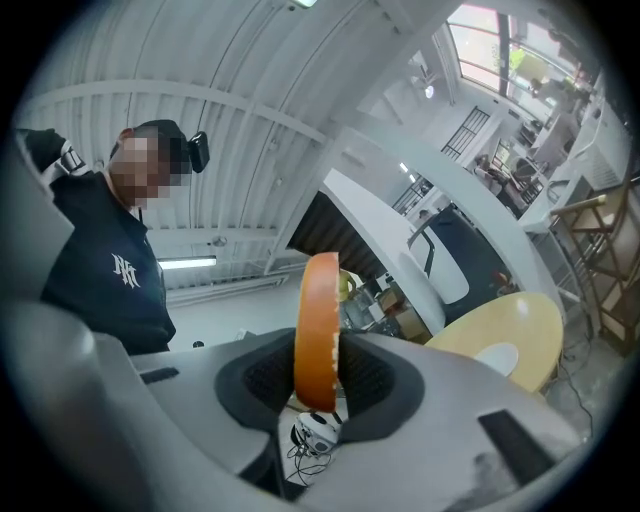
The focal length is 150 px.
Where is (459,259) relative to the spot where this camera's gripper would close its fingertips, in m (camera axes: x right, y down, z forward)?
(1.216, -0.006, 0.939)

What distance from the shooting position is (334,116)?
137.7 centimetres

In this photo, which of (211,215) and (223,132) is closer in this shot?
(223,132)

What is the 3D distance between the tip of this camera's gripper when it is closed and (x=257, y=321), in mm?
3450

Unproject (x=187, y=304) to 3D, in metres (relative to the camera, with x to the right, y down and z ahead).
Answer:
(-2.686, 1.019, 2.387)

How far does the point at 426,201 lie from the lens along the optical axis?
5.043 meters

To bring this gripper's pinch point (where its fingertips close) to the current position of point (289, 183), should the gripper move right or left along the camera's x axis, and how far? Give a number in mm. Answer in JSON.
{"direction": "left", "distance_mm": 423}

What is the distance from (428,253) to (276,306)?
320.6 cm

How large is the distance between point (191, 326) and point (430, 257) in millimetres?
3919

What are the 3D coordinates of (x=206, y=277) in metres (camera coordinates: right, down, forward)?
(-2.264, 0.466, 2.573)

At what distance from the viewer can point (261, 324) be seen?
9.712 ft

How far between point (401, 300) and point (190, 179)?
274.0 cm

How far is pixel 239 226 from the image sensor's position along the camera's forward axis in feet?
6.874

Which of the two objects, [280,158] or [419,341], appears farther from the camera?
[280,158]

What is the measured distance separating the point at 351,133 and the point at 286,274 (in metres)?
3.012

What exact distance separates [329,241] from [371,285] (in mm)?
1116

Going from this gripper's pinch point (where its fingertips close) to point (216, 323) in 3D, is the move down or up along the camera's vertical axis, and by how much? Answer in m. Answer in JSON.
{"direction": "down", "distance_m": 1.335}

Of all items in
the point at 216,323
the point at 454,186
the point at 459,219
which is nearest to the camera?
the point at 454,186

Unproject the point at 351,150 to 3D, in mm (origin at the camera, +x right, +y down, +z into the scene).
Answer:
(1146, -3854, 4930)

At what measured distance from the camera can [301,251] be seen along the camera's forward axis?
9.727ft

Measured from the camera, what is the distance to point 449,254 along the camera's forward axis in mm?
1116

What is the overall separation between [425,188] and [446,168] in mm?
6008

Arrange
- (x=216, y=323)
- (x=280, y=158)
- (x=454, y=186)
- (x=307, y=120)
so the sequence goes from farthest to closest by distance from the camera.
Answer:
(x=216, y=323) > (x=280, y=158) > (x=307, y=120) > (x=454, y=186)

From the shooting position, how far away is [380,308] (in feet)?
6.168

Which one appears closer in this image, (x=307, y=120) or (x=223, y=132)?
(x=223, y=132)

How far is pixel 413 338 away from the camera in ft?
3.771

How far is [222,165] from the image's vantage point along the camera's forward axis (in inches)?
51.81
